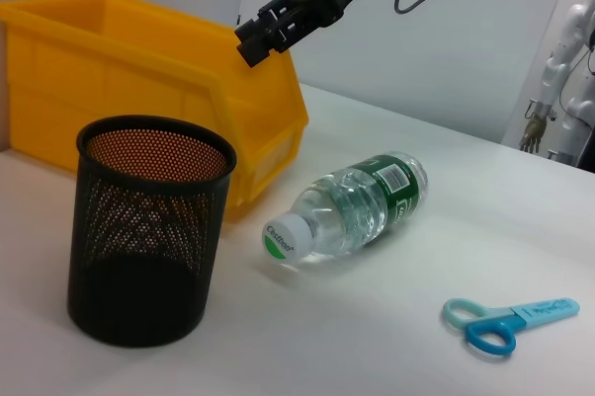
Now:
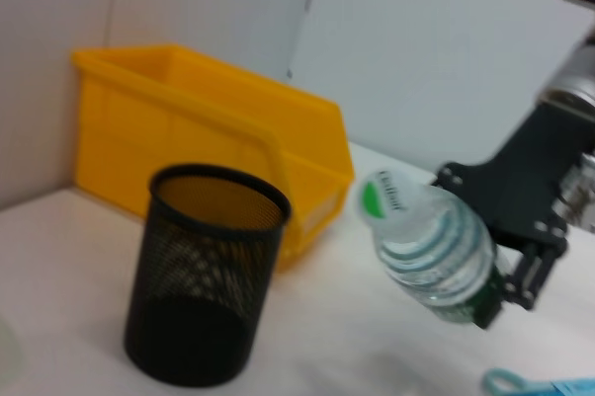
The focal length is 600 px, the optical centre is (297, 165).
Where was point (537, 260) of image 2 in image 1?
moved
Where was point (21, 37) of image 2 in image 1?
out of view
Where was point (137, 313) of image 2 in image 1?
[80, 277]
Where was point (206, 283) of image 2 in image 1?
[148, 241]
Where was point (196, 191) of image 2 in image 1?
[133, 145]
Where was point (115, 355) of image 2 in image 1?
[61, 321]
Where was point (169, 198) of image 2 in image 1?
[100, 154]
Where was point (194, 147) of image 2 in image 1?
[132, 99]
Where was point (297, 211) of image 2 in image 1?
[246, 159]
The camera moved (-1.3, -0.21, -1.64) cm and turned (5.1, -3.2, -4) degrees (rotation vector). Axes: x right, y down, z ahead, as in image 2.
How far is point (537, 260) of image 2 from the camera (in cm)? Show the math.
In image 1: it moved, so can't triangulate
Estimated depth ≈ 33.5 cm
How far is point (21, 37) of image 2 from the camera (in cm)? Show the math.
In image 1: out of view, so can't triangulate
Estimated depth ≈ 43.1 cm
